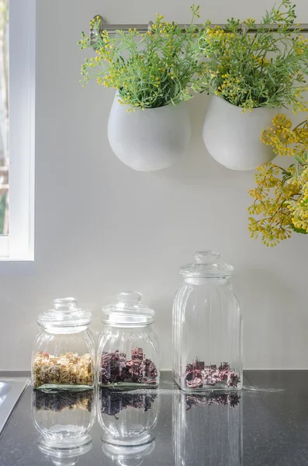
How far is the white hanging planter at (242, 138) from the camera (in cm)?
128.8
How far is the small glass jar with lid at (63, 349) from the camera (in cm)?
127.3
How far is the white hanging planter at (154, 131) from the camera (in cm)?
128.3
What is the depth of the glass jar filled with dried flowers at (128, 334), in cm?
129.0
